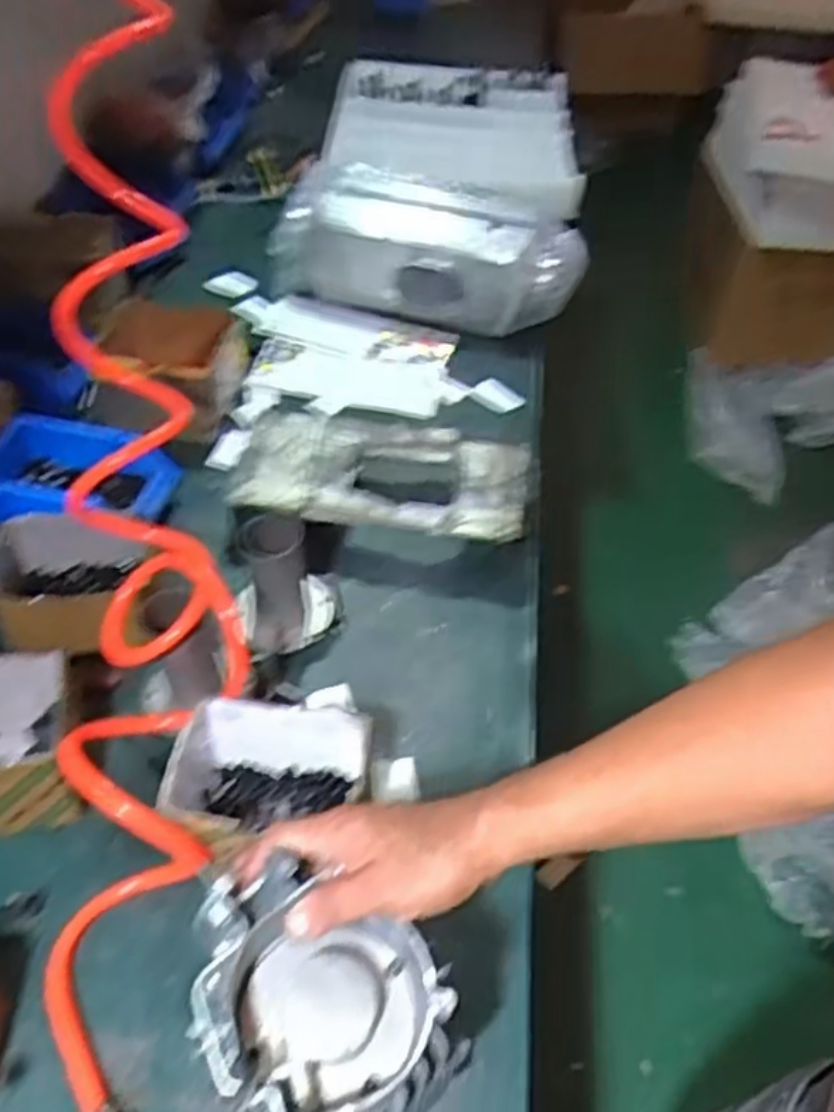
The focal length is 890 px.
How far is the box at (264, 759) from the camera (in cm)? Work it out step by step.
Edge pixels: (165, 766), (366, 780)
Physical size ≈ 16.2 cm
Apparent size = √((366 - 165)² + (780 - 766)²) = 201 px
Depth = focal length × physical size / apparent size = 890 × 16.2 / 201 = 71.7 cm
